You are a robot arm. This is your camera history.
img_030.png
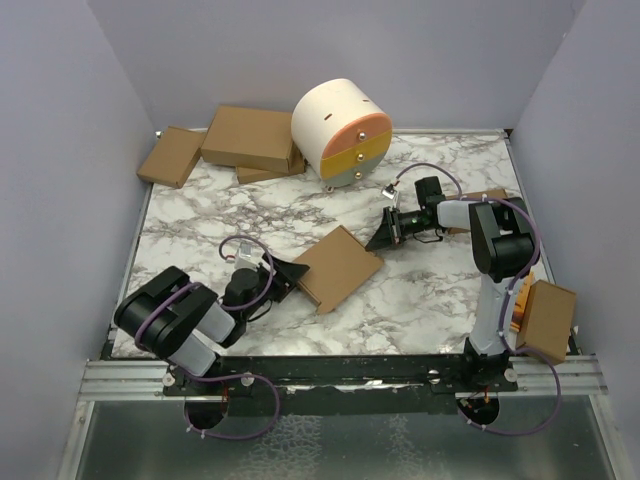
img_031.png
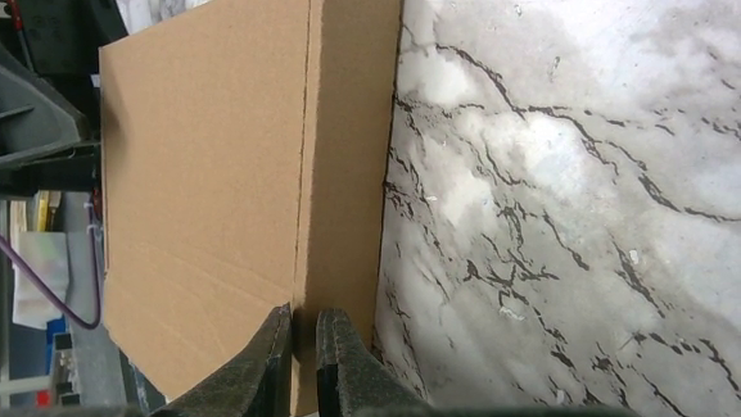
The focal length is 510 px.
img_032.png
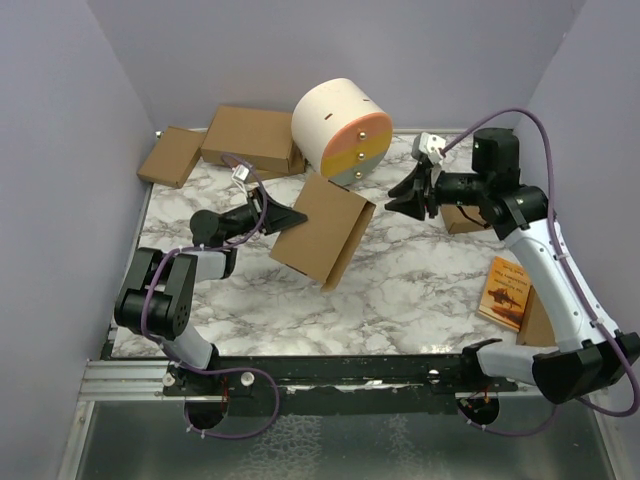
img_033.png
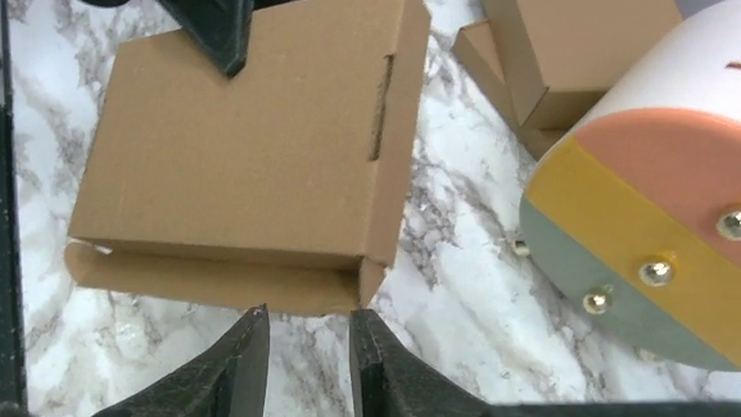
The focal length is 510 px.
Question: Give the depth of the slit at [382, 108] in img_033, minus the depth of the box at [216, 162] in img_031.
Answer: 35 mm

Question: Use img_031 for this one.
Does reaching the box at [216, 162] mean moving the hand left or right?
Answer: left

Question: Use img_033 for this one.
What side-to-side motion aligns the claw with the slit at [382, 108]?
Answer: right by 30 mm

